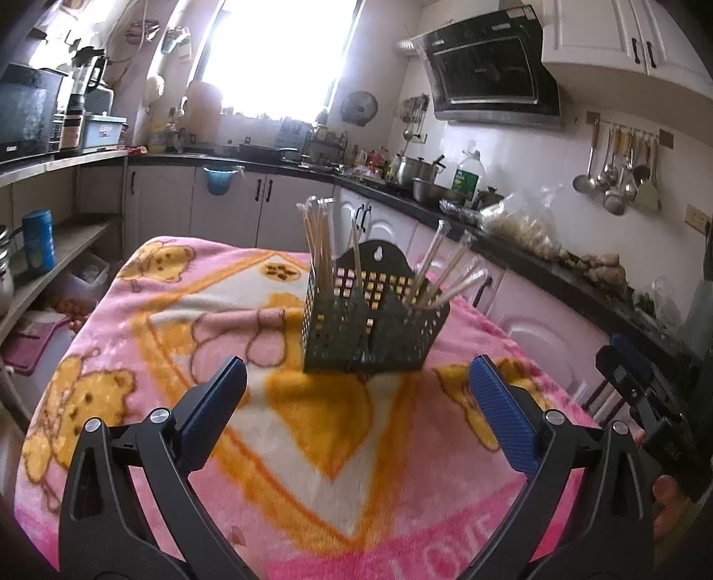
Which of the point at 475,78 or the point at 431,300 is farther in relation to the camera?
the point at 475,78

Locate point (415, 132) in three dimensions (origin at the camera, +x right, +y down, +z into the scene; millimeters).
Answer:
(435, -1114, 1765)

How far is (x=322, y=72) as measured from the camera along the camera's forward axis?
5.569ft

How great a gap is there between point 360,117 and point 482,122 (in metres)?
1.031

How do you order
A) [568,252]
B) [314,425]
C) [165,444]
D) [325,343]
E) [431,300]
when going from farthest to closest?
[568,252], [431,300], [325,343], [314,425], [165,444]

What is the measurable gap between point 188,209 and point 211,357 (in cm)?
132.5

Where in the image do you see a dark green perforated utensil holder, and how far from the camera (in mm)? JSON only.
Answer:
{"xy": [370, 330], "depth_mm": 348}

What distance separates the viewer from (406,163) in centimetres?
136.5

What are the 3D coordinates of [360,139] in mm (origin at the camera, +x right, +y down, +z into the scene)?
(33, -1156, 1989)

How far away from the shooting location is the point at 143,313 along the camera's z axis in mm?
321

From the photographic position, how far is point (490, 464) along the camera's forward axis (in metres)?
0.243

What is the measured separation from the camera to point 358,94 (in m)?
1.797

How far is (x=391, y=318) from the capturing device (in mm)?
331

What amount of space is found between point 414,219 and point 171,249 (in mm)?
767

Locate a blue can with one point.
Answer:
(38, 241)

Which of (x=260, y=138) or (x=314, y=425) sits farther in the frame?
(x=260, y=138)

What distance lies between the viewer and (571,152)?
2.631 ft

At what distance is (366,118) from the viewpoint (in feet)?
6.267

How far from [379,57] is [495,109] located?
1.315m
